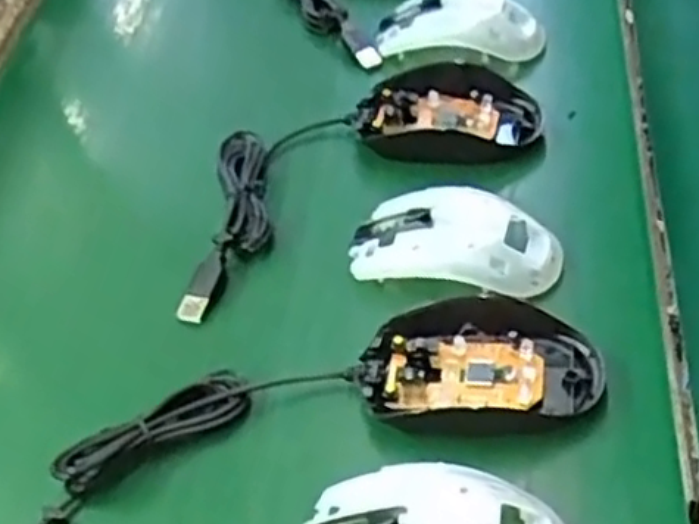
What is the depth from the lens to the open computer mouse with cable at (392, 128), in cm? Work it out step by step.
Edges: (180, 299), (540, 112)
Actual size across the line of sight ≈ 22.0 cm
Size in pixels = √((540 - 180)² + (299 - 112)²) = 406 px
Focal length ≈ 920 px
Distance = focal length × actual size / size in pixels = 920 × 22.0 / 406 = 49.9 cm
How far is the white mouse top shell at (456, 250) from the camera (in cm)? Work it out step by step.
Edges: (355, 231), (564, 255)
Actual size across the line of sight ≈ 10.2 cm
Size in pixels = √((564 - 355)² + (255 - 231)²) = 210 px
Distance = focal length × actual size / size in pixels = 920 × 10.2 / 210 = 44.7 cm
